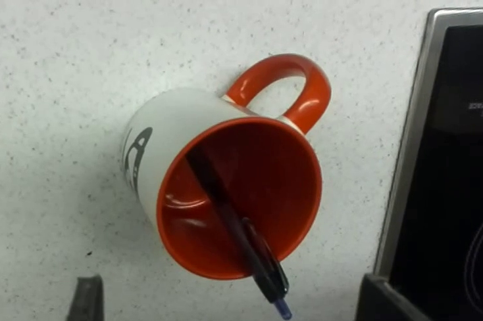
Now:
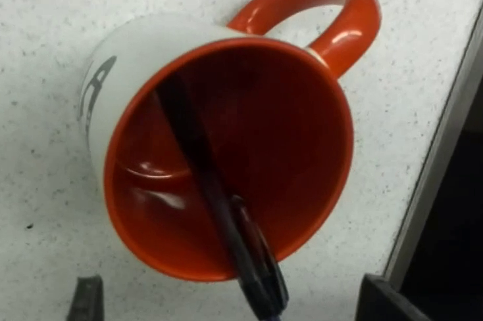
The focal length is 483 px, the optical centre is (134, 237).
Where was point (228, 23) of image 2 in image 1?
[226, 91]
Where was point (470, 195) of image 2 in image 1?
[435, 198]
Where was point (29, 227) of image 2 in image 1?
[88, 254]
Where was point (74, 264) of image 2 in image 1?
[124, 280]
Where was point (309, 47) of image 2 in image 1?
[284, 116]
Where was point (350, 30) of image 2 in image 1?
[311, 100]
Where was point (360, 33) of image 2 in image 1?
[318, 101]
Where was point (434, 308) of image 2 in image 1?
[424, 298]
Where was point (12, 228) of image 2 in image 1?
[76, 256]
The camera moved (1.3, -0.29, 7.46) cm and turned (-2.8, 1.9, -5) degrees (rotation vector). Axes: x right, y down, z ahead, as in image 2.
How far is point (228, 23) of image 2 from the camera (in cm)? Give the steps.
Match in image 1: (226, 91)
Lens distortion: small
Corrected for the turn = (226, 91) rotated by (2.8, -1.9, 5) degrees = (224, 74)
Parallax in y = 74 - 23 = 51 px
Pixels from centre = 74 - 237 = -163 px
Depth = (focal length * move down - pixels from centre * move ahead) / parallax = (483 * (-0.29) - (-163) * 7.46) / 51 = (-140.07 - (-1215.98)) / 51 = 1075.91 / 51 = 21.1 cm
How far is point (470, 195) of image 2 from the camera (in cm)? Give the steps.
Match in image 1: (435, 198)
Lens distortion: small
Corrected for the turn = (435, 198) rotated by (2.8, -1.9, 5) degrees = (418, 201)
Parallax in x = 418 - 470 = -52 px
Pixels from centre = 418 - 134 = 284 px
Depth = (focal length * move right - pixels from centre * move ahead) / parallax = (483 * 1.3 - 284 * 7.46) / (-52) = (627.9 - 2118.64) / (-52) = -1490.74 / (-52) = 28.7 cm
